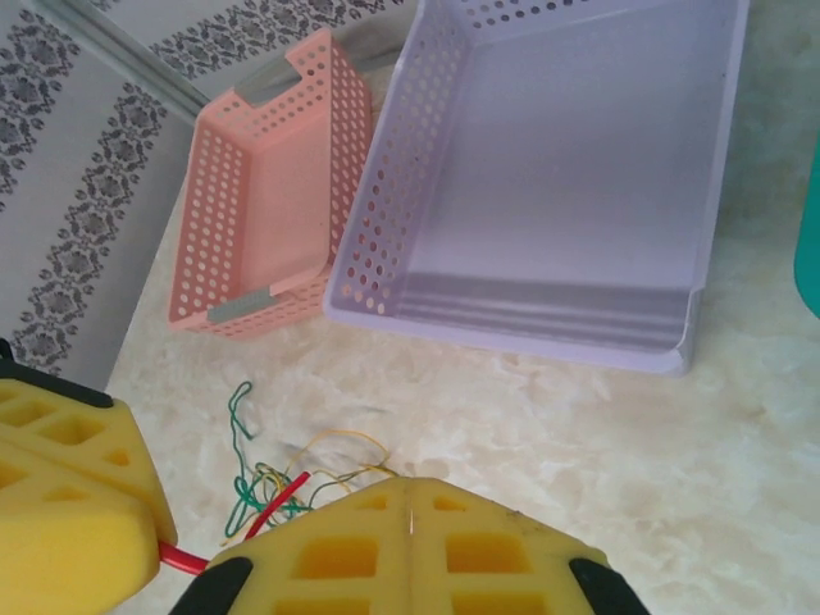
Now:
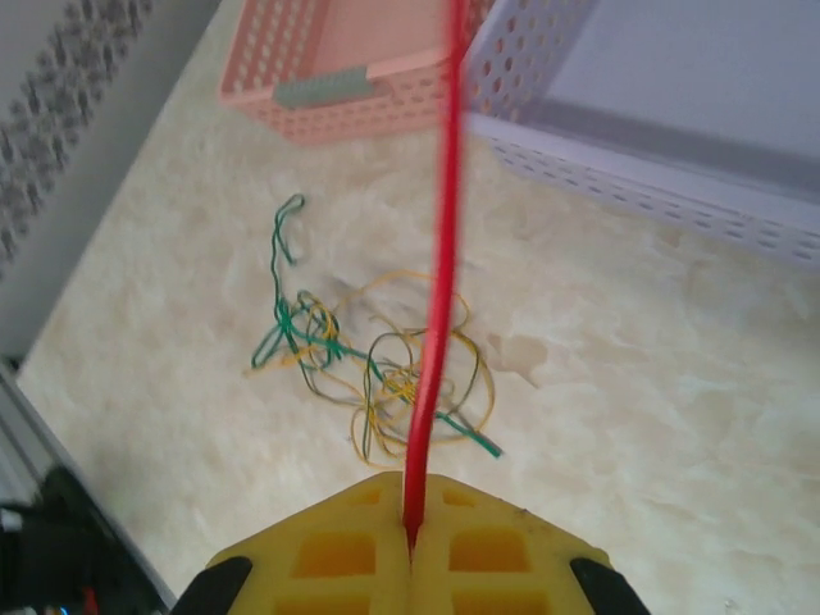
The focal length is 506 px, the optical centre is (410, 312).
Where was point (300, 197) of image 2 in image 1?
[247, 383]
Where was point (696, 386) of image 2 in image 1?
[552, 468]
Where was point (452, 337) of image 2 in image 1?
[379, 472]
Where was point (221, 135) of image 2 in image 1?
[178, 342]
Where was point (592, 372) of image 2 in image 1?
[482, 475]
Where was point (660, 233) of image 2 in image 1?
[504, 357]
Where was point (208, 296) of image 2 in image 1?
[186, 482]
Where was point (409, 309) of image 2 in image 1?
[344, 456]
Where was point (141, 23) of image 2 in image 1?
[102, 266]
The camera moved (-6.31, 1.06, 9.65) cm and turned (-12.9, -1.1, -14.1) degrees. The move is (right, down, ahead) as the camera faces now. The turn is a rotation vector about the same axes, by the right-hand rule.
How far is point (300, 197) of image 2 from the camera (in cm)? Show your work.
In image 1: (247, 383)
Lens distortion: small
Corrected for the turn = (247, 383) rotated by (12.9, 1.1, 14.1) degrees = (259, 229)
Shift in x = 259 - 300 = -41 px
Pixels from centre = 259 - 410 = -151 px
Depth = (focal length * move right - pixels from centre * move ahead) / shift = (506 * (-6.31) - (-151) * 9.65) / (-41) = (-3192.86 - (-1457.15)) / (-41) = -1735.71 / (-41) = 42.3 cm
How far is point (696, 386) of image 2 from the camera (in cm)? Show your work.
In image 1: (552, 468)
Lens distortion: small
Corrected for the turn = (552, 468) rotated by (12.9, 1.1, 14.1) degrees = (528, 380)
Shift in x = 528 - 696 = -168 px
Pixels from centre = 528 - 410 = 118 px
Depth = (focal length * move right - pixels from centre * move ahead) / shift = (506 * (-6.31) - 118 * 9.65) / (-168) = (-3192.86 - 1138.7) / (-168) = -4331.56 / (-168) = 25.8 cm
